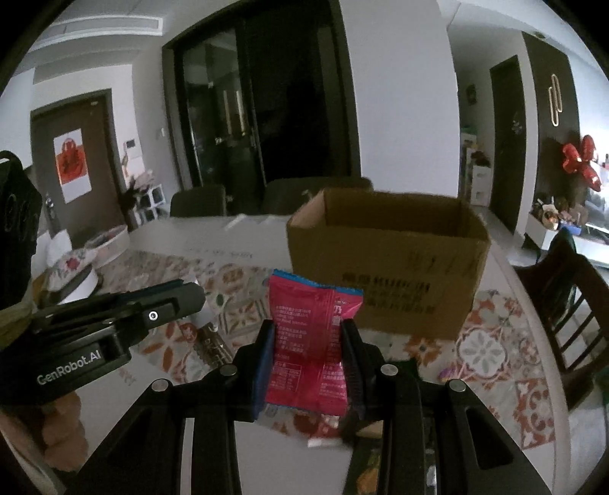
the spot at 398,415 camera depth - 5.2cm
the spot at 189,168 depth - 178.9cm
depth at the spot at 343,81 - 102.6cm
